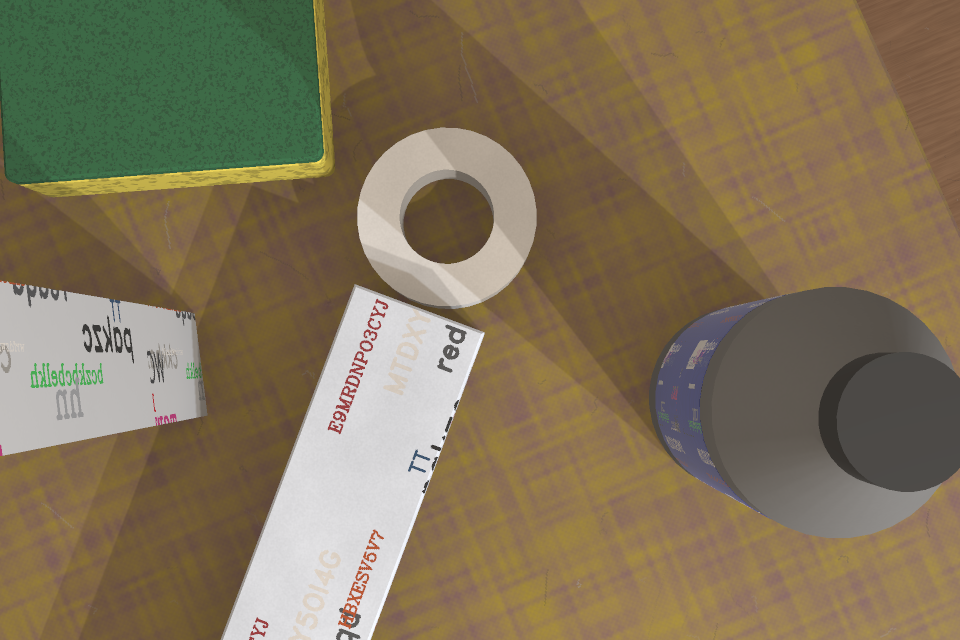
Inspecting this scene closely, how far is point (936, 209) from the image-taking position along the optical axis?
15.48 inches

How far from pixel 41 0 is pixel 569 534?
251 mm

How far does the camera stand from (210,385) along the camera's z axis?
1.283 feet

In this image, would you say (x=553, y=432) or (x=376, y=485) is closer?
(x=376, y=485)

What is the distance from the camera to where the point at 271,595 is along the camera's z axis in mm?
351

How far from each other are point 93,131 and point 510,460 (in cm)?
17.8

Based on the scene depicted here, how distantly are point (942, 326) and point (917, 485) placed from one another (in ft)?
0.566

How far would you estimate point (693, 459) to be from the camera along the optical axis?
1.089ft

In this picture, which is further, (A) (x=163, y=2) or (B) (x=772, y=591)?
(B) (x=772, y=591)

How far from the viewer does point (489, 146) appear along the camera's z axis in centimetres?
37.5

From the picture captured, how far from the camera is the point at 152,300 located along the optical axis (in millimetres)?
392

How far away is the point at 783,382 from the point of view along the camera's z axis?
0.266 m

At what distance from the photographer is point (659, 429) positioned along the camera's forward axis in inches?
14.90

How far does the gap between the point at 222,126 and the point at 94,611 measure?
6.89 inches

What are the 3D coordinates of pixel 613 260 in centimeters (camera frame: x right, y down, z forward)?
(4.7, -2.1, 39.3)

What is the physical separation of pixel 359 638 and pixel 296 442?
65 mm

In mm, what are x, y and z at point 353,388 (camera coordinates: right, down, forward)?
(-40, 22, 353)

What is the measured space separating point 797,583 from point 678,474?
0.056 metres

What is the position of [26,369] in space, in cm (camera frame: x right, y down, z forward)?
(-9.8, 1.1, 24.1)

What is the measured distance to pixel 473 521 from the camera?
15.33 inches
